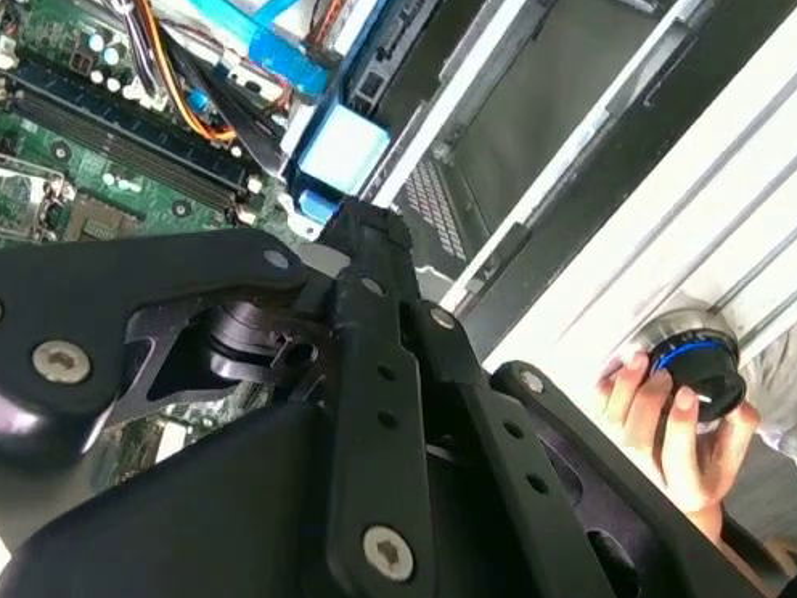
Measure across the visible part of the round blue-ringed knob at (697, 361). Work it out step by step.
Physical span ≈ 7.3 cm
Opposite edges: (662, 316), (734, 408)
Span in pixels = √((734 - 662)² + (408 - 316)²) = 117 px
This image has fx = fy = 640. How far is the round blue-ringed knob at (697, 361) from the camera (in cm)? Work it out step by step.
Distance from the camera = focal length × physical span / span in pixels = 640 × 7.3 / 117 = 39.9 cm
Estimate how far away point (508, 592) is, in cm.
7.3
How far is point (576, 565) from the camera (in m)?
0.074
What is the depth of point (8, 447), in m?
0.066
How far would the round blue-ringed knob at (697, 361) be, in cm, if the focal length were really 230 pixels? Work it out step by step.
Distance from the camera = focal length × physical span / span in pixels = 230 × 7.3 / 117 = 14.4 cm
